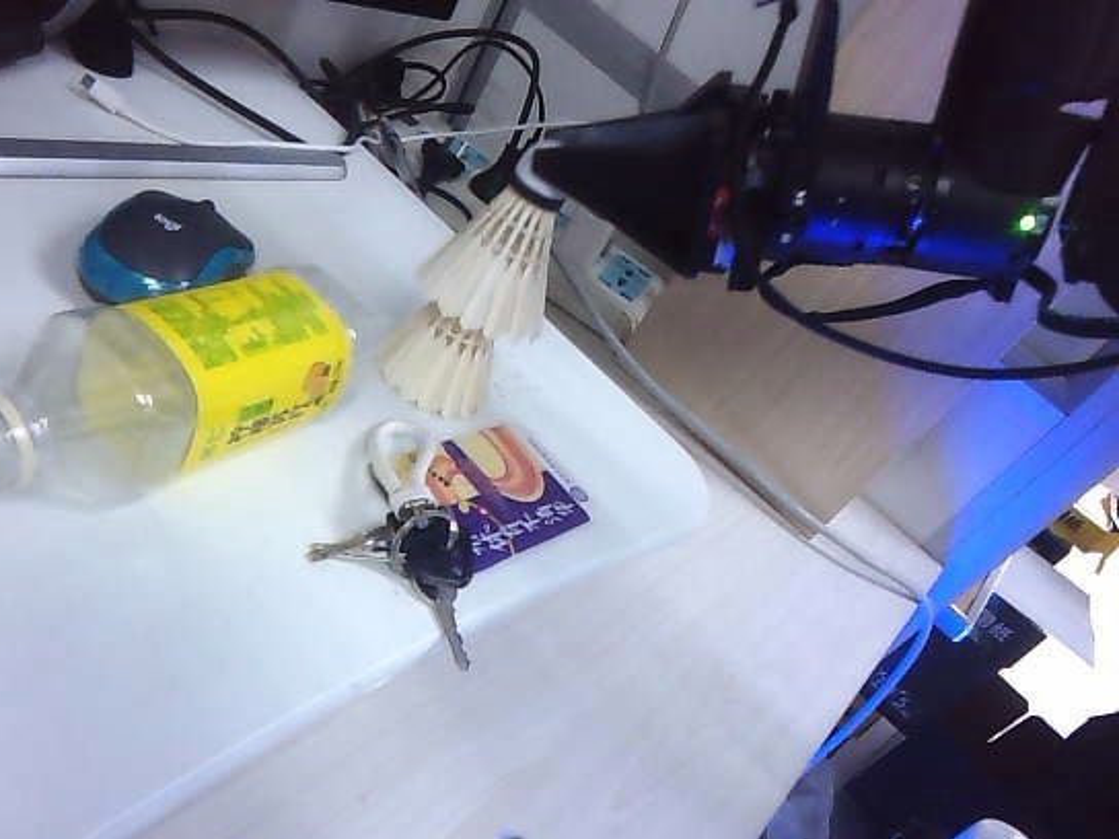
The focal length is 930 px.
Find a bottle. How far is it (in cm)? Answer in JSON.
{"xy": [134, 391], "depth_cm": 30.8}
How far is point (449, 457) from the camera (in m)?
0.440
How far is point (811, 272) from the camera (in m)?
0.609
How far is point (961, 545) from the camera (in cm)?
72.2
